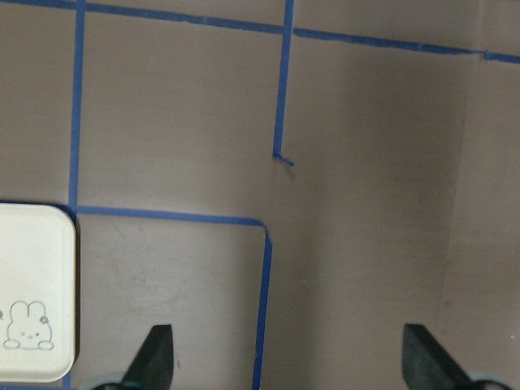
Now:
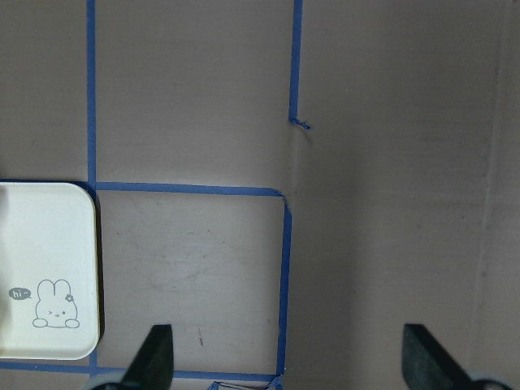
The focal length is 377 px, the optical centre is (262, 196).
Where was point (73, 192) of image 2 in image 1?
[53, 215]
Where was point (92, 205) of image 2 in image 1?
[72, 229]
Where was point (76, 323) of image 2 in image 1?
[50, 345]
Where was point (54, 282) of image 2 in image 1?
[28, 303]
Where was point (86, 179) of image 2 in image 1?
[67, 202]
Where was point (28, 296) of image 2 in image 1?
[0, 317]
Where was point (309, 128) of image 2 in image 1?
[292, 164]
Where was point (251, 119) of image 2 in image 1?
[237, 151]
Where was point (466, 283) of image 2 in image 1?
[430, 311]
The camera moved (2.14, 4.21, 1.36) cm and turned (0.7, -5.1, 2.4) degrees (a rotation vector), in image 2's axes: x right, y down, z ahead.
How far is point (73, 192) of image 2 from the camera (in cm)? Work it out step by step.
Match in image 1: (53, 215)
Lens distortion: small
Without the rotation = (53, 215) rotated by (-0.7, 5.1, -2.4) degrees = (96, 226)
Disparity in y = 226 - 192 = 34 px
Pixels from centre = 226 - 196 = 30 px
Depth = (focal length * move down - pixels from centre * move ahead) / disparity = (377 * 4.21 - 30 * 1.36) / 34 = (1587.17 - 40.8) / 34 = 1546.37 / 34 = 45.5 cm
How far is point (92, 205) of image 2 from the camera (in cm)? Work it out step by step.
Match in image 1: (72, 229)
Lens distortion: small
Without the rotation = (72, 229) rotated by (-0.7, 5.1, -2.4) degrees = (114, 239)
Disparity in y = 239 - 205 = 34 px
Pixels from centre = 239 - 196 = 43 px
Depth = (focal length * move down - pixels from centre * move ahead) / disparity = (377 * 4.21 - 43 * 1.36) / 34 = (1587.17 - 58.48) / 34 = 1528.69 / 34 = 45.0 cm
